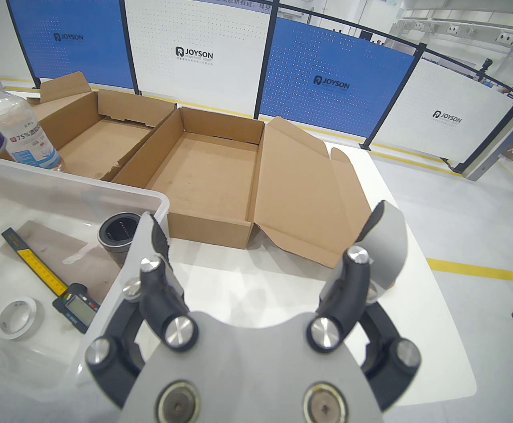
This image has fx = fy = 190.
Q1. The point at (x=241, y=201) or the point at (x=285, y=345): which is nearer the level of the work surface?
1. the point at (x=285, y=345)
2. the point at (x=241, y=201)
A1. 2

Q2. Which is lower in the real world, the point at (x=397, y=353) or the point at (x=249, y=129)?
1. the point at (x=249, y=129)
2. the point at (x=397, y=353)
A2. 1

